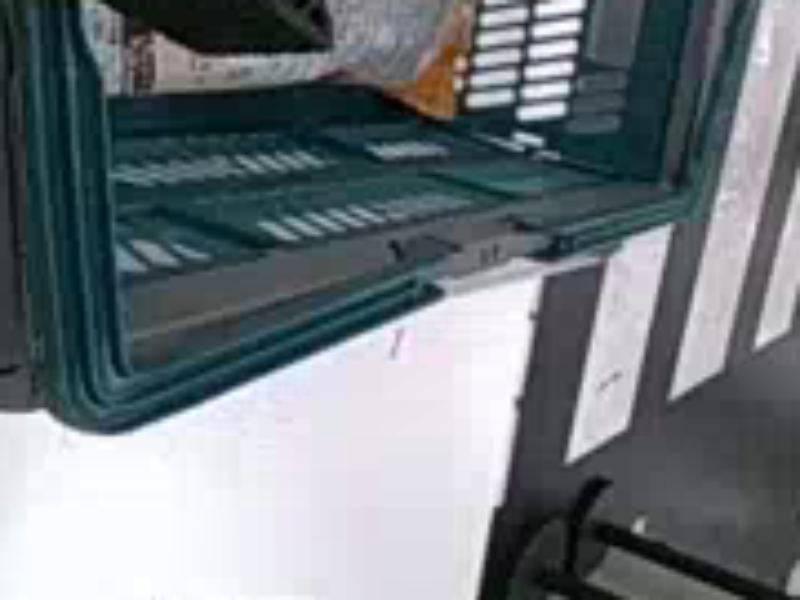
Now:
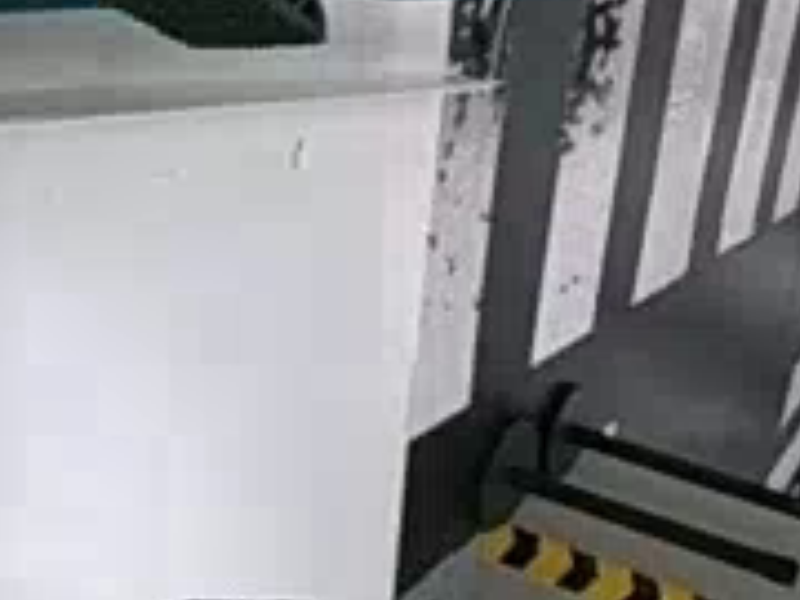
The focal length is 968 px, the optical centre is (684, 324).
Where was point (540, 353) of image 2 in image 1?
[575, 450]
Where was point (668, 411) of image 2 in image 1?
[697, 506]
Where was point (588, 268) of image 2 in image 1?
[629, 365]
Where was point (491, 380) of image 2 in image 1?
[525, 477]
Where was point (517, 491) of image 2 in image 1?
[543, 589]
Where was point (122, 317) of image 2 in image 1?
[211, 533]
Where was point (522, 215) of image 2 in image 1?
[567, 313]
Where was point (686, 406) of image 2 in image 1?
[714, 501]
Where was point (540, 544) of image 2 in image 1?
out of view
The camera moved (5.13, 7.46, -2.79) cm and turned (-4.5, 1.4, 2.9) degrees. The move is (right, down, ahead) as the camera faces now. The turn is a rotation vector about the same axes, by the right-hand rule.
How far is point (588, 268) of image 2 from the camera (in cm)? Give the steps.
Match in image 1: (629, 365)
Lens distortion: small
With the camera's turn undone = (629, 365) rotated by (4.5, -1.4, -2.9) degrees = (605, 292)
Parallax in y = 292 - 268 = 24 px
Pixels from centre = 292 - 324 = -32 px
Depth = (focal length * move down - pixels from centre * move ahead) / parallax = (968 * 7.46 - (-32) * (-2.79)) / 24 = (7221.28 - 89.28) / 24 = 7132 / 24 = 297.2 cm
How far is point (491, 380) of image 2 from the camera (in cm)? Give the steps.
Match in image 1: (525, 477)
Lens distortion: small
With the camera's turn undone = (525, 477) rotated by (4.5, -1.4, -2.9) degrees = (508, 409)
Parallax in y = 409 - 380 = 29 px
Pixels from centre = 409 - 324 = 85 px
Depth = (focal length * move down - pixels from centre * move ahead) / parallax = (968 * 7.46 - 85 * (-2.79)) / 29 = (7221.28 - (-237.15)) / 29 = 7458.43 / 29 = 257.2 cm
